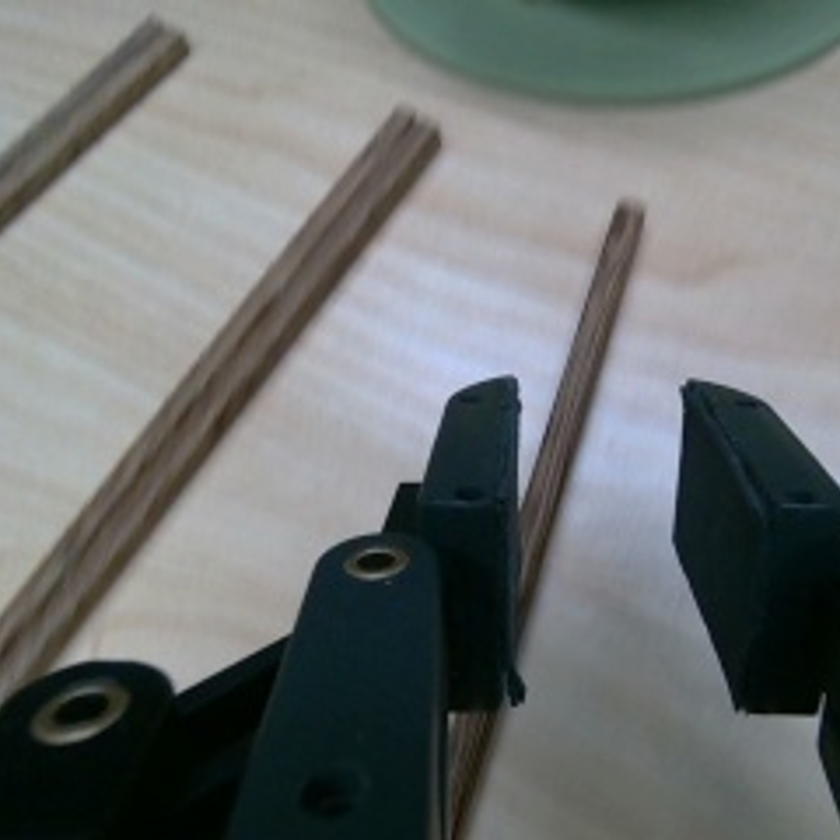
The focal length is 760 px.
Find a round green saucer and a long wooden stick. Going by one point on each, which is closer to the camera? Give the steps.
Round green saucer: at (624, 50), depth ≈ 19.6 cm
Long wooden stick: at (15, 652), depth ≈ 13.6 cm
Depths: 13.6 < 19.6
Closer: long wooden stick
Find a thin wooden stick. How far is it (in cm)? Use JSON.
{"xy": [582, 376], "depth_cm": 15.7}
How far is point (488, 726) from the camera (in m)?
0.13
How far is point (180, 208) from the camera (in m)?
0.18
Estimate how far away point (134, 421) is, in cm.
15.8
